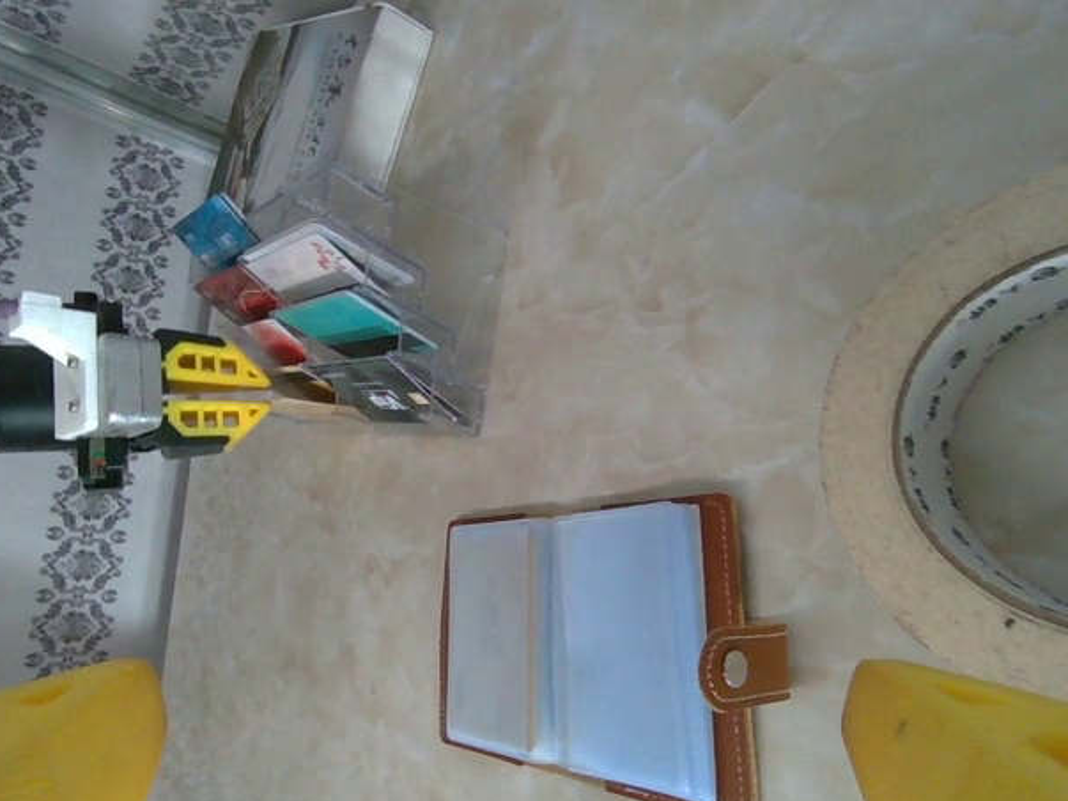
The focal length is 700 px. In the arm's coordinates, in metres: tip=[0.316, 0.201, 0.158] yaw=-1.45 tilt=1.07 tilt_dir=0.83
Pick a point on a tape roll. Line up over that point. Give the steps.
Tape roll: pixel (987, 279)
Spot straight below the gripper: (926, 661)
Gap right in the image ≈ 0.039 m
Gap up in the image ≈ 0.084 m
Image right, in the arm's axes = (cos(yaw), sin(yaw)) = (cos(-1.45), sin(-1.45)) = (0.121, -0.993)
Image up, in the arm's axes = (-sin(yaw), cos(yaw)) = (0.993, 0.121)
Move = gap right × image right + gap up × image up = 0.039 × (0.121, -0.993) + 0.084 × (0.993, 0.121) = (0.088, -0.029) m
Goal = tip + move = (0.316, 0.201) + (0.088, -0.029) = (0.404, 0.172) m
Length of the move = √(0.088² + (-0.029)²) = 0.093 m
Lined up already (within 0.02 m)? 0.093 ≥ 0.02, so no
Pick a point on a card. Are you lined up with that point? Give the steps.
Card: pixel (215, 231)
Spot straight below the gripper: (926, 661)
Gap right in the image ≈ -0.289 m
Gap up in the image ≈ 0.226 m
Image right, in the arm's axes = (cos(yaw), sin(yaw)) = (cos(-1.45), sin(-1.45)) = (0.121, -0.993)
Image up, in the arm's axes = (-sin(yaw), cos(yaw)) = (0.993, 0.121)
Move = gap right × image right + gap up × image up = -0.289 × (0.121, -0.993) + 0.226 × (0.993, 0.121) = (0.189, 0.314) m
Goal = tip + move = (0.316, 0.201) + (0.189, 0.314) = (0.505, 0.515) m
Length of the move = √(0.189² + 0.314²) = 0.366 m
Lined up (within 0.02 m)? 0.366 ≥ 0.02, so no
